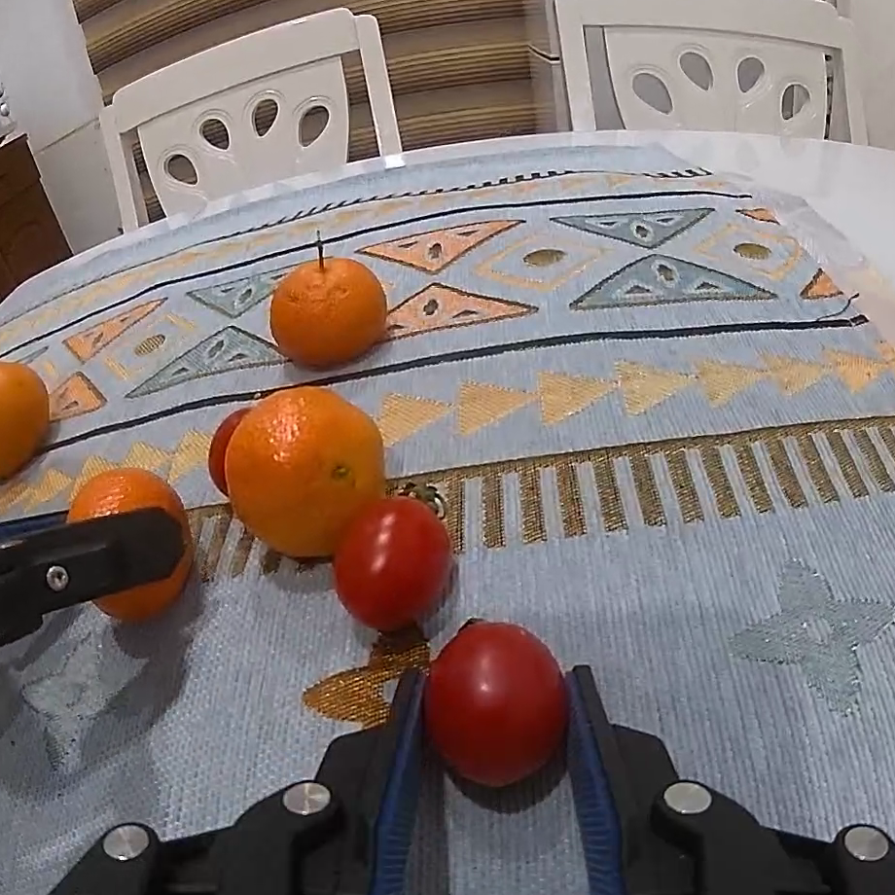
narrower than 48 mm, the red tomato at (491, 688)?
yes

